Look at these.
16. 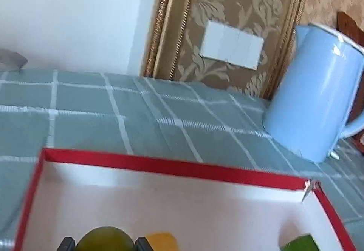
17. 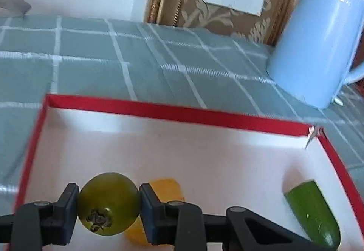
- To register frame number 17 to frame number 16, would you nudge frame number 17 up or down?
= down
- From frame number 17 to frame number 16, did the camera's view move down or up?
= up
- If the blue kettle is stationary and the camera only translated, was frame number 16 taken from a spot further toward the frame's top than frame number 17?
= yes
